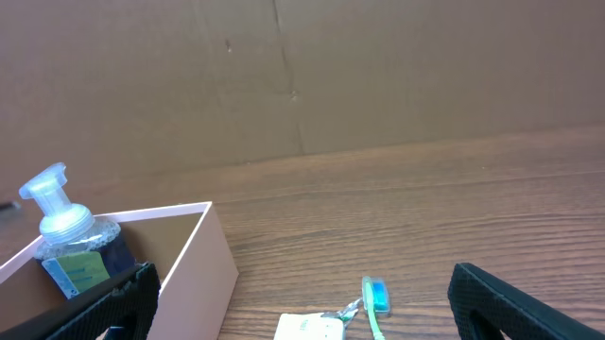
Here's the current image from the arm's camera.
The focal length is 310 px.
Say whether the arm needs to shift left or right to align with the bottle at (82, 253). left
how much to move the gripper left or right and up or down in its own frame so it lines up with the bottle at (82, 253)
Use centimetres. 21.3 to the left and 12.8 down
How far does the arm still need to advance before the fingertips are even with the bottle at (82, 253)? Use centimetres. 16.3
